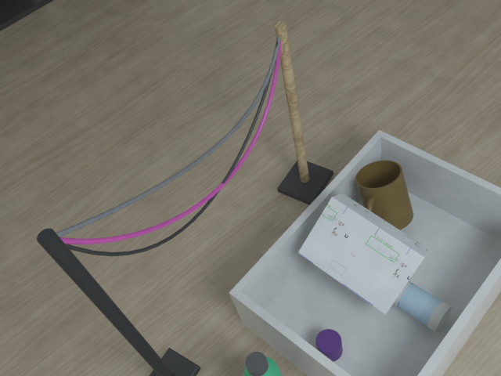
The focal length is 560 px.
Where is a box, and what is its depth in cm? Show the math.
Position in the image: (362, 251)
Edges: (317, 221), (407, 282)
Span in the image = sqrt((407 - 317)**2 + (282 - 221)**2) = 109 px
Physical span ~ 16.1 cm
Distance = focal length * physical span / span in the image = 560 * 16.1 / 109 = 82.7 cm
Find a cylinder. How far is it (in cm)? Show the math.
Position in the image: (329, 344)
Edges: (318, 334), (341, 352)
Span in the image = sqrt((341 - 318)**2 + (352 - 334)**2) = 29 px
Physical span ~ 4.5 cm
Distance = focal length * physical span / span in the image = 560 * 4.5 / 29 = 86.9 cm
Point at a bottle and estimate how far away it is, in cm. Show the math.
Position in the image: (423, 306)
Edges: (415, 318), (430, 295)
Span in the image = sqrt((430 - 415)**2 + (318 - 295)**2) = 27 px
Physical span ~ 4.4 cm
Distance = focal length * physical span / span in the image = 560 * 4.4 / 27 = 91.3 cm
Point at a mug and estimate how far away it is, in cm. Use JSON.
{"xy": [387, 197], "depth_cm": 94.2}
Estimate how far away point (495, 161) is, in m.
1.07
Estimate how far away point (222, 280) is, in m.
1.02
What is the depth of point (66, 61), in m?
1.50
